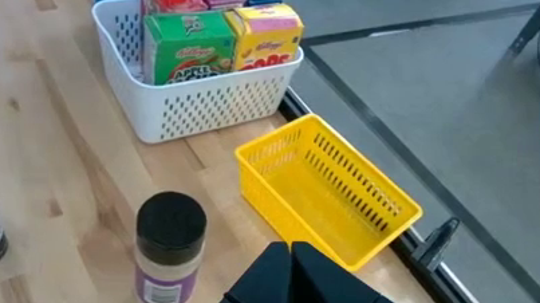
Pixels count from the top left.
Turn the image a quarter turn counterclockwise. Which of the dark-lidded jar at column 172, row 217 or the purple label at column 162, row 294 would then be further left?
the dark-lidded jar
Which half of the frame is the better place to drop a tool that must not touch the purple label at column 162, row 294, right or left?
right
